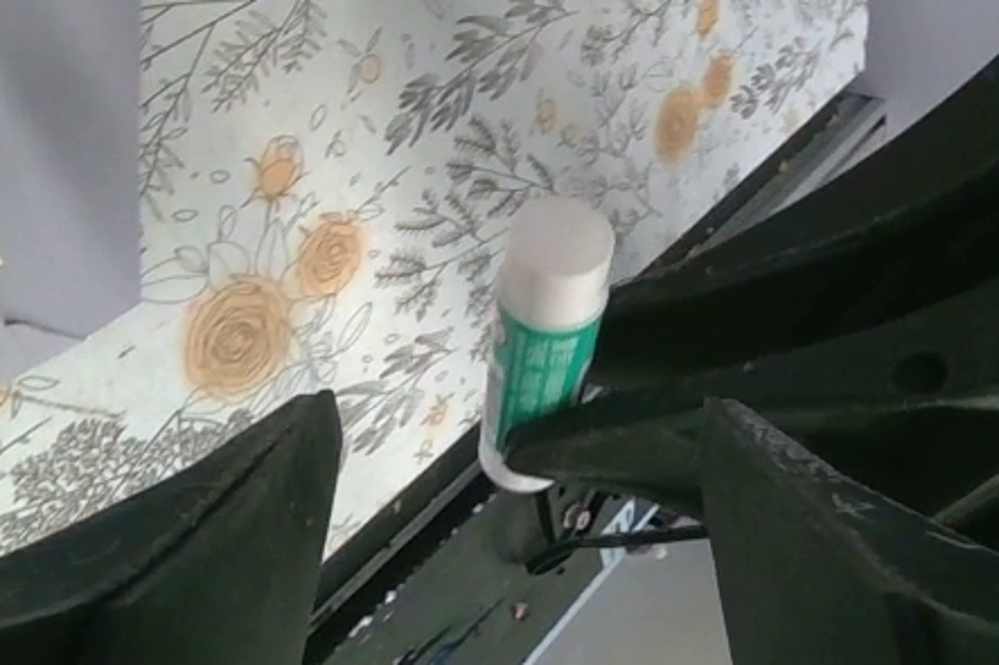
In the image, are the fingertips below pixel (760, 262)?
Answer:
Yes.
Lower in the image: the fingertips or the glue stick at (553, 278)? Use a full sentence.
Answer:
In the image, the fingertips appear lower than the glue stick at (553, 278).
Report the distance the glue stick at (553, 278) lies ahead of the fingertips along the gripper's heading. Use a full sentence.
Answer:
Along the tool axis, the glue stick at (553, 278) sits beyond the tool tip by 2.1cm.
